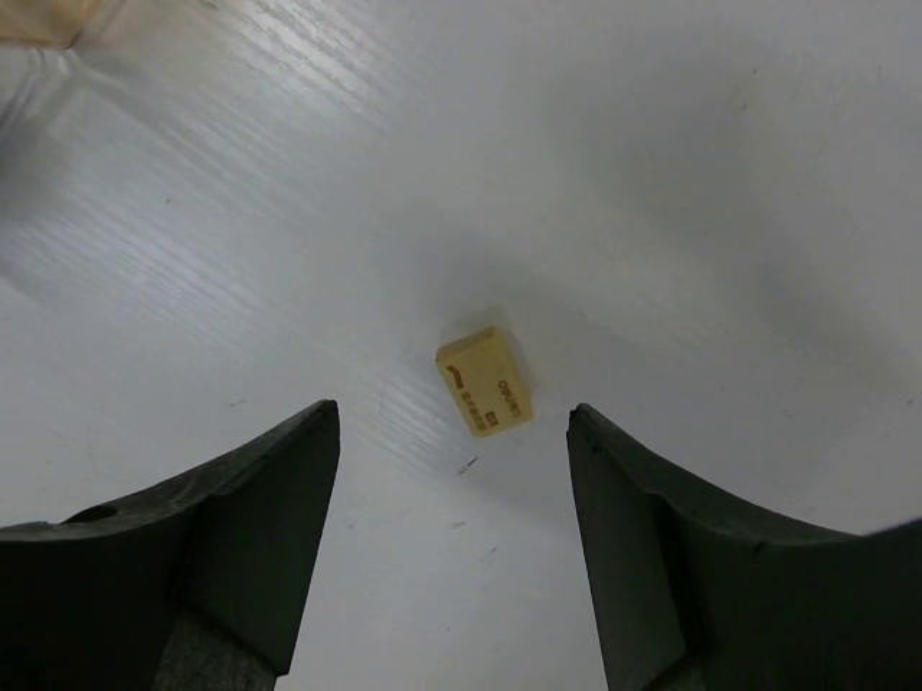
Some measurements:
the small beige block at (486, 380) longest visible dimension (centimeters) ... 3
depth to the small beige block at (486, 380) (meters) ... 0.19
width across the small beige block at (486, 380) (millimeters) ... 24
